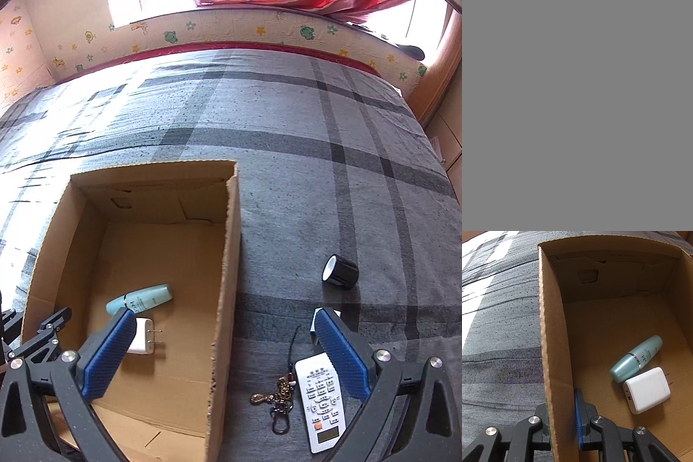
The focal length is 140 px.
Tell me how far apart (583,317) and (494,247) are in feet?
1.658

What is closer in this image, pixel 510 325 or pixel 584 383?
pixel 584 383

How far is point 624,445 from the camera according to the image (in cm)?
6.3

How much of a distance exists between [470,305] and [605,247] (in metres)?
0.300

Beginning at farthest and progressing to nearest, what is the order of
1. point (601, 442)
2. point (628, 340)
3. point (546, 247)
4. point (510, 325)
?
point (510, 325)
point (628, 340)
point (546, 247)
point (601, 442)

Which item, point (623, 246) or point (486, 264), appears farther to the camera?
point (486, 264)

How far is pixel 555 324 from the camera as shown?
0.099m

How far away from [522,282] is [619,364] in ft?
0.816

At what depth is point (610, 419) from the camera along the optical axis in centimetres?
15.1

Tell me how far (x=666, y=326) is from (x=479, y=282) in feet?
1.447

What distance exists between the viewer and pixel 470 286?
0.925 ft

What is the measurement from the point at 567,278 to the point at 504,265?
0.261m

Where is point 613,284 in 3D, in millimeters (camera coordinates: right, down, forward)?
(58, -98, 203)

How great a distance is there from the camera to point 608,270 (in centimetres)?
17.8

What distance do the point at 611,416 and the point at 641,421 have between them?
4.2 centimetres

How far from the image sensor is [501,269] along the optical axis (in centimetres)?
29.8

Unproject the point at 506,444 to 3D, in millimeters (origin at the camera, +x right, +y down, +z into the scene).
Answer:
(-38, 53, 56)

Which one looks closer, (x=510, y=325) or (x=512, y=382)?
(x=512, y=382)

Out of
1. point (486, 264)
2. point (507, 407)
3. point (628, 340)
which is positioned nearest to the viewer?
point (507, 407)

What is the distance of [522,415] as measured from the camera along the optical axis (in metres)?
0.152

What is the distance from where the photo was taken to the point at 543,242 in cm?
12.7

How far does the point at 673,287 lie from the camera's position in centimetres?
19.2

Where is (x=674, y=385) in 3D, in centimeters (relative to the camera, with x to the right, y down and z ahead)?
(14.3, 5.2, 16.2)
